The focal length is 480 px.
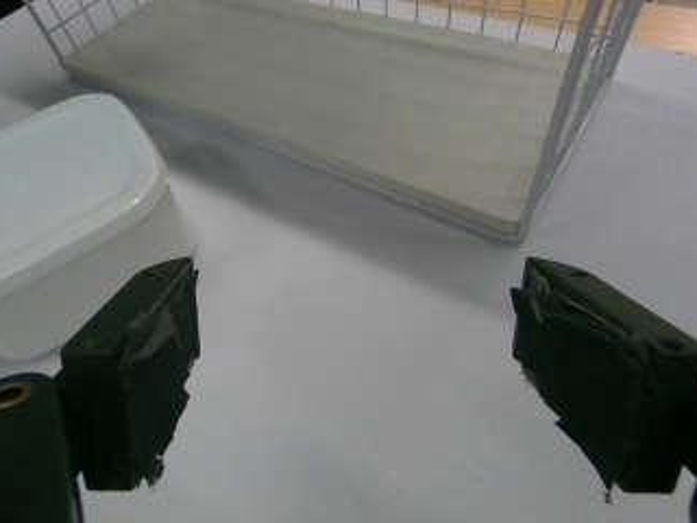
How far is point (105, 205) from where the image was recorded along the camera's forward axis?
203mm

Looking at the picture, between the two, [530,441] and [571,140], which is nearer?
[530,441]

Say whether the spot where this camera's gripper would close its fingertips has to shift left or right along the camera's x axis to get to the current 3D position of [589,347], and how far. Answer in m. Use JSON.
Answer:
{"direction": "right", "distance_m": 0.037}

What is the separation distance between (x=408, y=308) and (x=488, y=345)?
0.040 meters

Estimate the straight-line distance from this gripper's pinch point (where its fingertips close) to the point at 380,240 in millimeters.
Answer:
148

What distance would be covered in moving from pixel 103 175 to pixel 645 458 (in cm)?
22.5

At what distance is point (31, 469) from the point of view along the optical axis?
5.0 centimetres

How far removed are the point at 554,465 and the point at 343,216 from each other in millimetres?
157

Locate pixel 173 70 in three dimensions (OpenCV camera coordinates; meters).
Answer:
(-0.134, -0.145, 0.351)

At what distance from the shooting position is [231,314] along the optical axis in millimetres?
239

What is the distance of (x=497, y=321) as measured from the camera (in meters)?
0.225

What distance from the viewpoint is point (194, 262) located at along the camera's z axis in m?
0.261

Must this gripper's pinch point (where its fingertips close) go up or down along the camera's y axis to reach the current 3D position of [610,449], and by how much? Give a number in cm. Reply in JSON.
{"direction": "down", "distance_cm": 2.3}

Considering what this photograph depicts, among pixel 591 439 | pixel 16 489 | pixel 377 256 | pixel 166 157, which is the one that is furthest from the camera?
pixel 166 157

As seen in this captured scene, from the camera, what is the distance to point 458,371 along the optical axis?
21.3 cm

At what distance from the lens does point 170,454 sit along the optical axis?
0.200 meters

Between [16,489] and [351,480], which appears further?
[351,480]

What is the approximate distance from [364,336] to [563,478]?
0.317 feet

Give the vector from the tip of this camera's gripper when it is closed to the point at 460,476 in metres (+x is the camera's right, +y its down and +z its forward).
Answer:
(0.042, 0.078, 0.075)

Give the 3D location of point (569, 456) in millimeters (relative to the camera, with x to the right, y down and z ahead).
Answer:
(86, 76, 189)

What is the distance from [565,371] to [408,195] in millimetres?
188

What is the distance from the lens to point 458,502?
7.19 inches

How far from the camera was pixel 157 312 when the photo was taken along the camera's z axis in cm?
7.9

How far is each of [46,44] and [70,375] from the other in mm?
496

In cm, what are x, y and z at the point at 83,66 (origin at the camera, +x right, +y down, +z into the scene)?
(-21.7, -16.0, 37.2)

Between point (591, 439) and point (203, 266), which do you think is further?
point (203, 266)

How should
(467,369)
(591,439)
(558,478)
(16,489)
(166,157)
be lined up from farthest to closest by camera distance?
(166,157)
(467,369)
(558,478)
(591,439)
(16,489)
